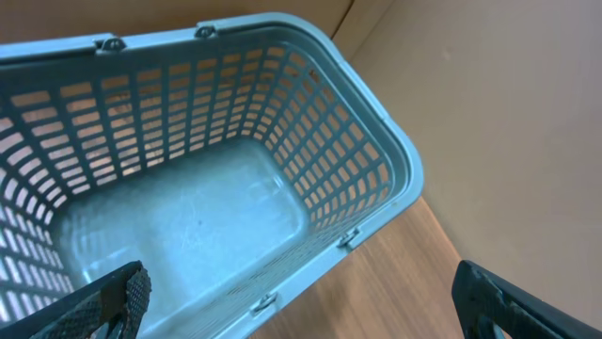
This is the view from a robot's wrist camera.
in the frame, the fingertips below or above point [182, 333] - above
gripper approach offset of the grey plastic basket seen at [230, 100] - 16.0 inches
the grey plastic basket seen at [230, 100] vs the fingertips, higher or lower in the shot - higher
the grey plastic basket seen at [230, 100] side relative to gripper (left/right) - left
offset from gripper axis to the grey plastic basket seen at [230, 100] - left 4.4 inches, then down 1.6 inches
